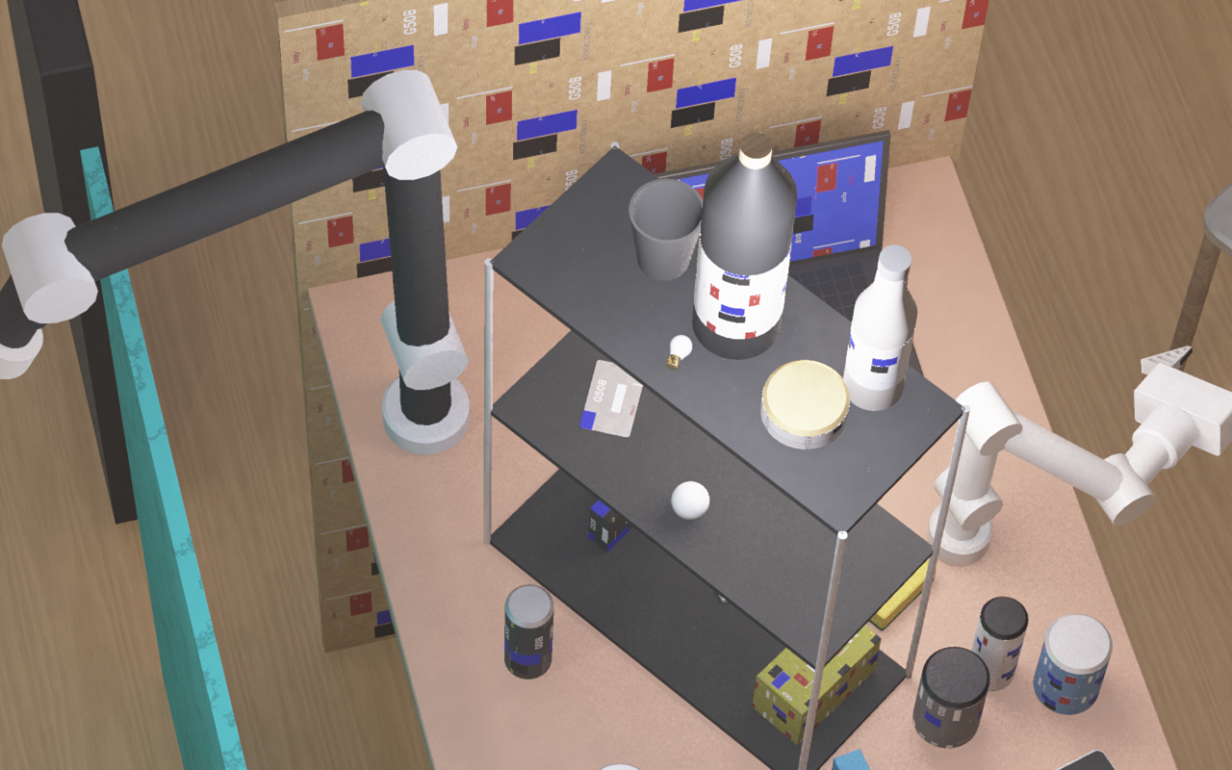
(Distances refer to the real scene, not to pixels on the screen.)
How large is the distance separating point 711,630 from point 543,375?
0.382m

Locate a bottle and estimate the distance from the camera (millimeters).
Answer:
(882,334), 3665 millimeters

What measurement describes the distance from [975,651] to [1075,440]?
4.455 ft

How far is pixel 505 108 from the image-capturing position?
14.171 ft

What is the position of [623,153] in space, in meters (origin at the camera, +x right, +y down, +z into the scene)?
(0.007, -0.235, 3.931)

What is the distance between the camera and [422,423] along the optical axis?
4401mm

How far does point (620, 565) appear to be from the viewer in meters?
4.349

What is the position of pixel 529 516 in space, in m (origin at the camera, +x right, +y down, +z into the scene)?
(-0.097, 0.149, 4.377)

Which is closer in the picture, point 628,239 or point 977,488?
point 628,239

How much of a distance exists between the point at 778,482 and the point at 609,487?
1.193ft

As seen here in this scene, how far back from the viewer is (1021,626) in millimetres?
4185

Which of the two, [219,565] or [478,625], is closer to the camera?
[478,625]

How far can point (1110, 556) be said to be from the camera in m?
5.462

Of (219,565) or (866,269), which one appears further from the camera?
(219,565)

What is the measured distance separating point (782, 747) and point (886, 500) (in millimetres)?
340

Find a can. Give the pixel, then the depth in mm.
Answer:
(951, 697), 4166 mm

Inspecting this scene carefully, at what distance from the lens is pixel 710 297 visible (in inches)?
147.05

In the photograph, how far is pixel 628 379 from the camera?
4133mm

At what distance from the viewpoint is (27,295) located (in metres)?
3.847
